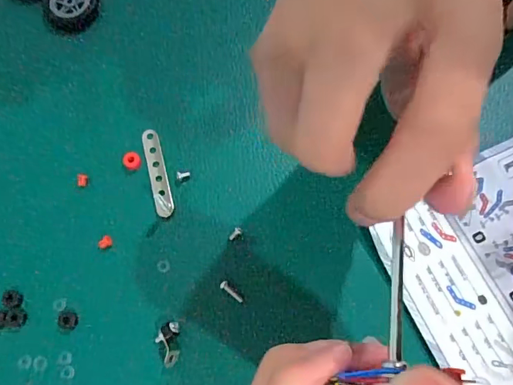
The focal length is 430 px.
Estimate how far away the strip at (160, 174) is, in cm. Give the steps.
Edge pixels: (148, 129), (167, 219)
Physical span ~ 5.6 cm
Apparent span = sqrt((167 - 148)**2 + (219 - 129)**2) = 92 px
Depth = focal length * physical span / apparent span = 430 * 5.6 / 92 = 26.2 cm
